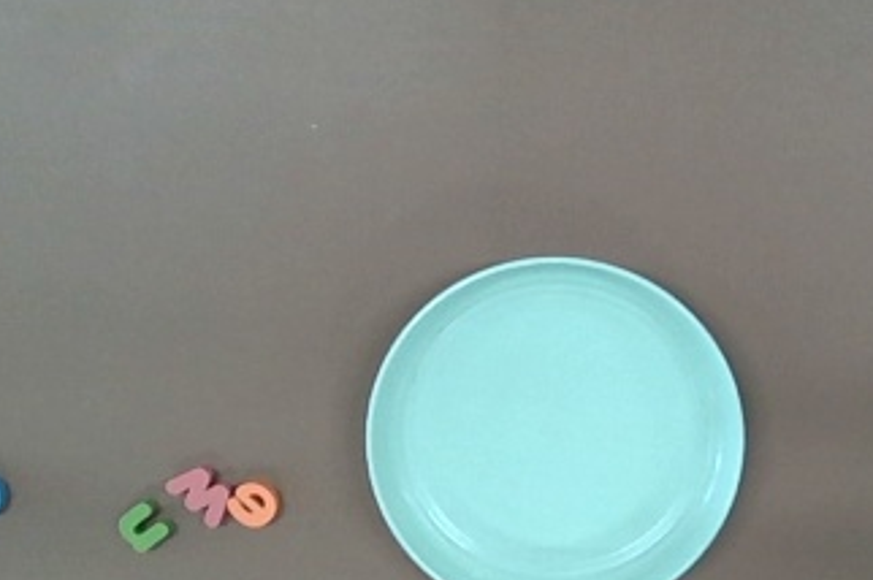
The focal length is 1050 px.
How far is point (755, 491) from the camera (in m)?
0.580
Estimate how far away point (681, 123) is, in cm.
53.7
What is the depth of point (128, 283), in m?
0.559
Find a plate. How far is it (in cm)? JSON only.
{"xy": [554, 424], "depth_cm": 56.9}
